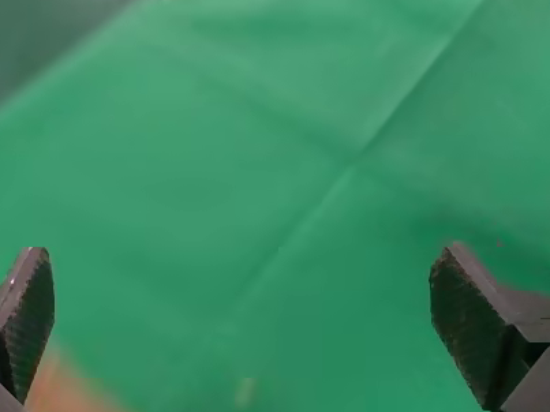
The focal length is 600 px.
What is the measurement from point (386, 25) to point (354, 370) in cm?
37.6

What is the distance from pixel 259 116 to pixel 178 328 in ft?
0.741

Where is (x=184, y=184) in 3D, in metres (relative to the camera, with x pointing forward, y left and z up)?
(0.539, 0.083, 0.019)

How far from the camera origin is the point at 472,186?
0.603 metres

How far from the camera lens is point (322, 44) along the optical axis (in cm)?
64.0

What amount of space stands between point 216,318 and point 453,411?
209 millimetres

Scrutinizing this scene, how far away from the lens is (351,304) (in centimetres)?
52.3

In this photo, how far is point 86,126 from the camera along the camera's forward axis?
543 mm

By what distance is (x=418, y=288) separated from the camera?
1.781 feet

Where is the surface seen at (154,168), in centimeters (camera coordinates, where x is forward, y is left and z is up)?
(54.0, 11.1, 3.4)

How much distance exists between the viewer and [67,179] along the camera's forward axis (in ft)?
1.693

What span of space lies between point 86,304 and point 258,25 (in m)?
0.347

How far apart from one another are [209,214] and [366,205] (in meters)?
0.148

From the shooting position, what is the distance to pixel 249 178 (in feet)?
1.827

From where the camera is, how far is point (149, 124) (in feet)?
1.834

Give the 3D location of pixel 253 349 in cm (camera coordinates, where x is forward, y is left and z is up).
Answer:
(48.6, 1.8, -11.9)

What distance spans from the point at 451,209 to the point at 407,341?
0.141 meters

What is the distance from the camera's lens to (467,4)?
2.310ft
